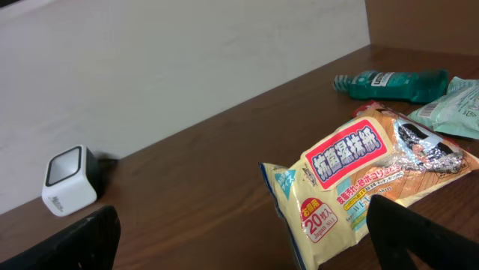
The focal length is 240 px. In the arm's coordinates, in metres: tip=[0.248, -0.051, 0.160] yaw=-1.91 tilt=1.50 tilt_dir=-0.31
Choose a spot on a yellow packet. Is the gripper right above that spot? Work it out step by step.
Yellow packet: pixel (383, 157)
Spot straight below the gripper: below the image
Offset right in the image ≈ 0.121 m
Offset up in the image ≈ 0.147 m
Image right, in the arm's axes = (cos(yaw), sin(yaw)) = (cos(-1.91), sin(-1.91)) = (-0.333, -0.943)
Image up, in the arm's axes = (-sin(yaw), cos(yaw)) = (0.943, -0.333)
Move = offset right × image right + offset up × image up = 0.121 × (-0.333, -0.943) + 0.147 × (0.943, -0.333) = (0.098, -0.163) m
New position = tip + move = (0.248, -0.051) + (0.098, -0.163) = (0.346, -0.214) m
Length of the move = √(0.098² + (-0.163)²) = 0.190 m
Lined up (within 0.02 m)? 0.190 ≥ 0.02, so no
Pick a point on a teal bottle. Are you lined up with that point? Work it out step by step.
Teal bottle: pixel (416, 87)
Spot straight below the gripper: below the image
Offset right in the image ≈ 0.249 m
Offset up in the image ≈ 0.304 m
Image right, in the arm's axes = (cos(yaw), sin(yaw)) = (cos(-1.91), sin(-1.91)) = (-0.333, -0.943)
Image up, in the arm's axes = (-sin(yaw), cos(yaw)) = (0.943, -0.333)
Move = offset right × image right + offset up × image up = 0.249 × (-0.333, -0.943) + 0.304 × (0.943, -0.333) = (0.204, -0.336) m
New position = tip + move = (0.248, -0.051) + (0.204, -0.336) = (0.452, -0.387) m
Length of the move = √(0.204² + (-0.336)²) = 0.393 m
Lined up (within 0.02 m)? 0.393 ≥ 0.02, so no
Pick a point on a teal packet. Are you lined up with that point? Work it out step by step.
Teal packet: pixel (447, 115)
Spot straight below the gripper: below the image
Offset right in the image ≈ 0.235 m
Offset up in the image ≈ 0.218 m
Image right, in the arm's axes = (cos(yaw), sin(yaw)) = (cos(-1.91), sin(-1.91)) = (-0.333, -0.943)
Image up, in the arm's axes = (-sin(yaw), cos(yaw)) = (0.943, -0.333)
Move = offset right × image right + offset up × image up = 0.235 × (-0.333, -0.943) + 0.218 × (0.943, -0.333) = (0.127, -0.294) m
New position = tip + move = (0.248, -0.051) + (0.127, -0.294) = (0.375, -0.345) m
Length of the move = √(0.127² + (-0.294)²) = 0.320 m
Lined up (within 0.02 m)? 0.320 ≥ 0.02, so no
